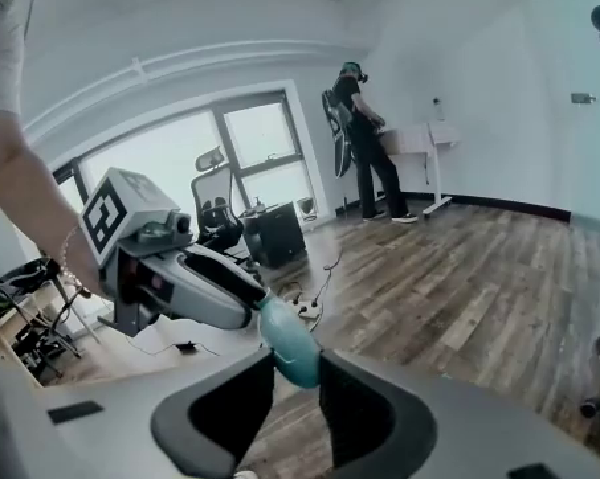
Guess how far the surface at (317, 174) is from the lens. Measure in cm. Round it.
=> 256 centimetres
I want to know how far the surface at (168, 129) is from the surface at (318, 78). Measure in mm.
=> 1952 millimetres
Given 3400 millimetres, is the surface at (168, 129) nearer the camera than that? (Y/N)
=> Y
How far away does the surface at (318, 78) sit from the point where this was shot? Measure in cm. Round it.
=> 223 centimetres
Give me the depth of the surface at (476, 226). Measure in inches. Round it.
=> 56 inches
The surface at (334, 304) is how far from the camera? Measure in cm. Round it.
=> 112 centimetres
